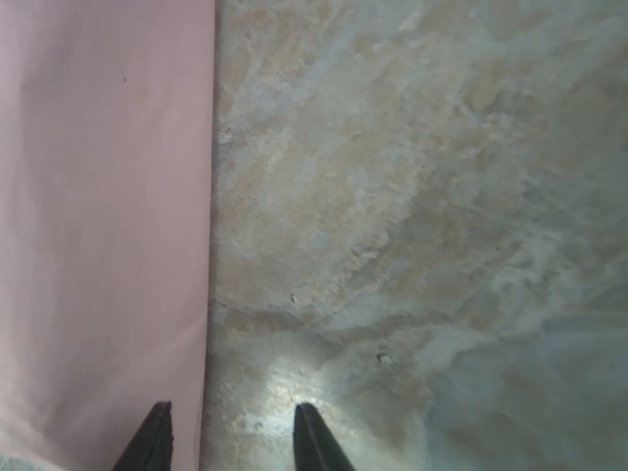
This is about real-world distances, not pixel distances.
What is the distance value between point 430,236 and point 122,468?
0.097m

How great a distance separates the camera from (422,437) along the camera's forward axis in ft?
0.371

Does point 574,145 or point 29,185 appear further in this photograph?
point 574,145

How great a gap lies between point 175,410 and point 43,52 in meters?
0.115

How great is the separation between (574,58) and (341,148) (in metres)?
0.058

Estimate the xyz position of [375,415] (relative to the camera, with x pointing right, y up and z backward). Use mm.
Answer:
(18, -54, -117)

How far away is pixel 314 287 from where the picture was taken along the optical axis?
4.75 inches

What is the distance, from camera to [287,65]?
0.394 feet

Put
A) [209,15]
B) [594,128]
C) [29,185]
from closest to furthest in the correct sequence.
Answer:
[29,185] → [594,128] → [209,15]

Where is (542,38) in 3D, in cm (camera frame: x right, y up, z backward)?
(5.6, 4.7, -10.1)

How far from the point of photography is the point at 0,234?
0.182 ft

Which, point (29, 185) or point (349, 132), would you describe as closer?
point (29, 185)

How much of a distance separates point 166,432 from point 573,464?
0.103 m

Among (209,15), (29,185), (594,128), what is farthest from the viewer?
(209,15)

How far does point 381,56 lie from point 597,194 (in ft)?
0.210

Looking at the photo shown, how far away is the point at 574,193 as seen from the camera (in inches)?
3.98

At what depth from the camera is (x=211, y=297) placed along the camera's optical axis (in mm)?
133

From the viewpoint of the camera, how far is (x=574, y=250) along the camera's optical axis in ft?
0.334

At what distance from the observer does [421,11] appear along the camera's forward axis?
10.8 centimetres

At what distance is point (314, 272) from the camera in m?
0.120

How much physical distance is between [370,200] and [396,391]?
57 millimetres

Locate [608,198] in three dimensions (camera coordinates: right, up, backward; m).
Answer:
(0.068, 0.008, -0.099)

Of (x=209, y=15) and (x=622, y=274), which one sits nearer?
(x=622, y=274)
